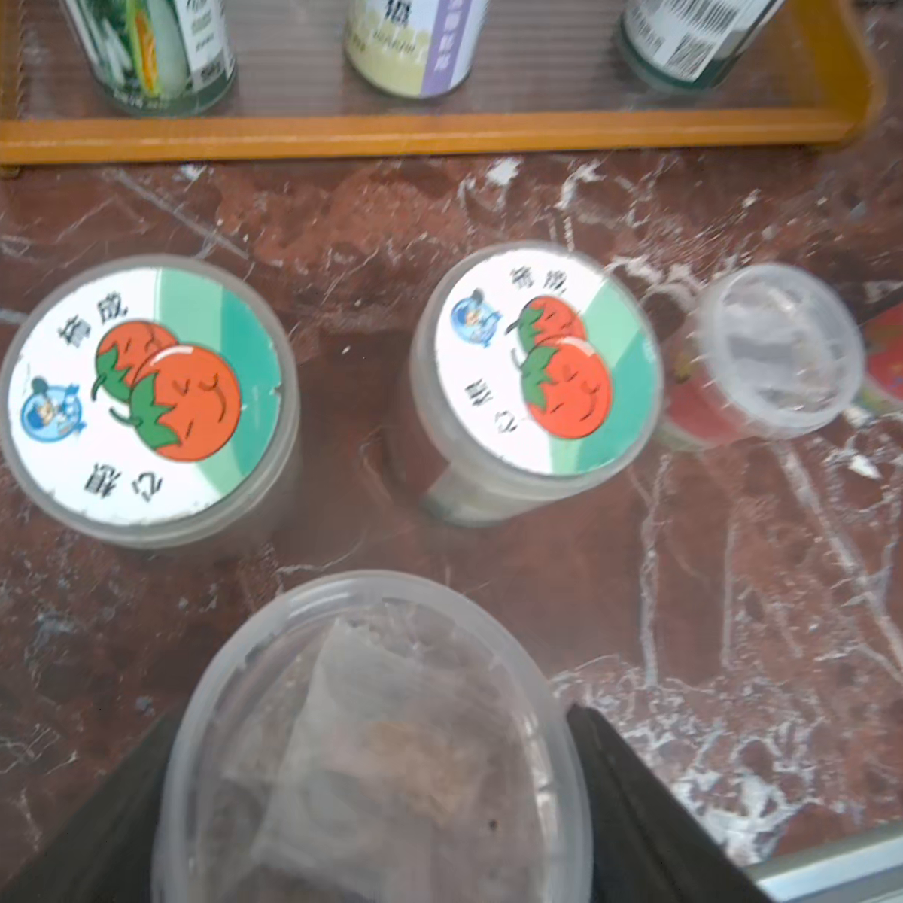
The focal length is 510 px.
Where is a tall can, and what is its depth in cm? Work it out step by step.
Pixel: (408, 39)
Edges: (345, 49), (475, 49)
Apparent size = 475 - 345 = 130 px
True size ≈ 6.8 cm
Distance from the camera = focal length × true size / apparent size = 510 × 6.8 / 130 = 26.7 cm
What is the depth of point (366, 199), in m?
0.276
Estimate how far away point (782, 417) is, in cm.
19.8
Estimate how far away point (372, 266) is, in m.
0.265
